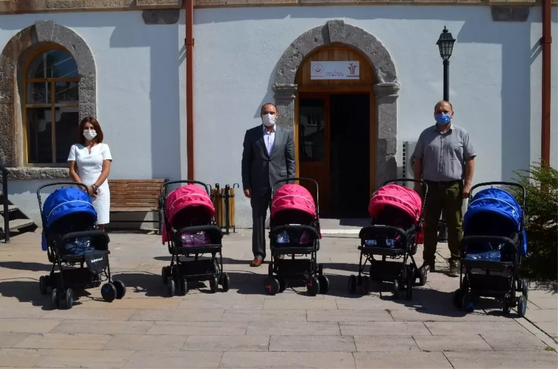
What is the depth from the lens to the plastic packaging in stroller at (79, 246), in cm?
643.0
